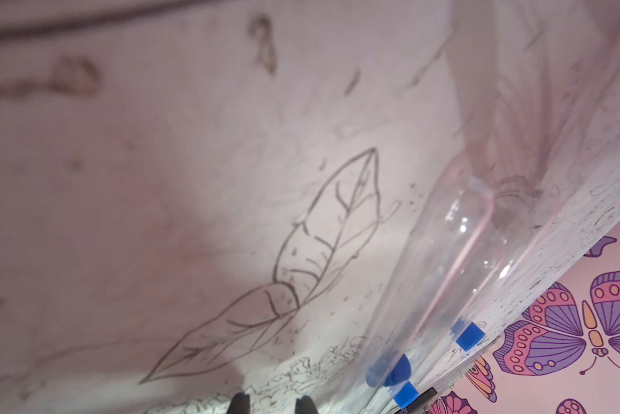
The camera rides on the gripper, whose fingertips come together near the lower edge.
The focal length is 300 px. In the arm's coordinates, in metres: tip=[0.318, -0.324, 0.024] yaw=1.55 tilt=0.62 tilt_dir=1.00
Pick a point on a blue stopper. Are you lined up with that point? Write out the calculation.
Blue stopper: at (404, 402)
Going straight down, the gripper lands at: (259, 384)
Error right in the picture ≈ 0.093 m
Error up in the picture ≈ -0.110 m
Picture right, in the arm's axes = (cos(yaw), sin(yaw)) = (cos(1.55), sin(1.55)) = (0.021, 1.000)
Picture up, in the arm's axes = (-sin(yaw), cos(yaw)) = (-1.000, 0.021)
Move = error right × picture right + error up × picture up = 0.093 × (0.021, 1.000) + (-0.110) × (-1.000, 0.021) = (0.112, 0.091) m
New position = tip + move = (0.318, -0.324) + (0.112, 0.091) = (0.430, -0.233) m
Length of the move = √(0.112² + 0.091²) = 0.144 m
Lined up (within 0.02 m)? 0.144 ≥ 0.02, so no
